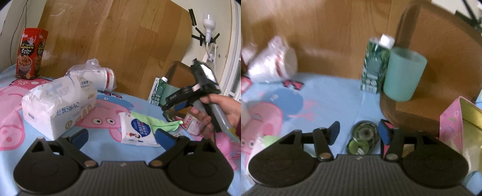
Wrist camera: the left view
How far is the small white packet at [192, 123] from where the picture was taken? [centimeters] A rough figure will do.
30 cm from the camera.
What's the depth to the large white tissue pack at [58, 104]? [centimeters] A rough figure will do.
I'd estimate 13 cm.
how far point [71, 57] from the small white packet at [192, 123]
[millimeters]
Somewhere around 536 mm.
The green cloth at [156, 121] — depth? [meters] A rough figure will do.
Roughly 0.28 m from the viewpoint.
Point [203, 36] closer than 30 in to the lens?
Yes
